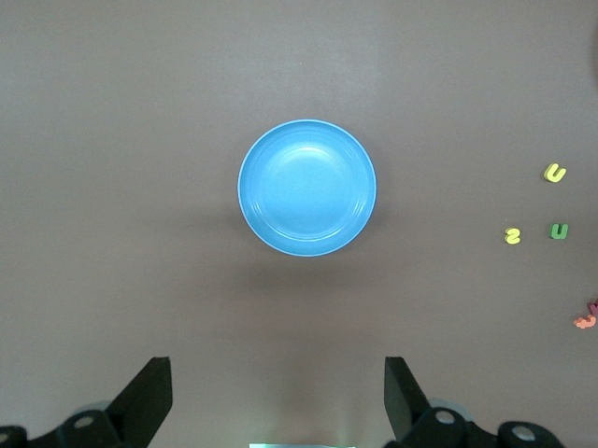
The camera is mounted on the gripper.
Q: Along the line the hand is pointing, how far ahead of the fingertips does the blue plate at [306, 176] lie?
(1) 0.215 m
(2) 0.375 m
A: 2
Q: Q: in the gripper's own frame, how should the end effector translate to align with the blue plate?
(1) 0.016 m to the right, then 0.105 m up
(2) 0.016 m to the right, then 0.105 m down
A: 1
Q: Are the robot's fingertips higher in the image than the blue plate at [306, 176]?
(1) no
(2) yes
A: 1
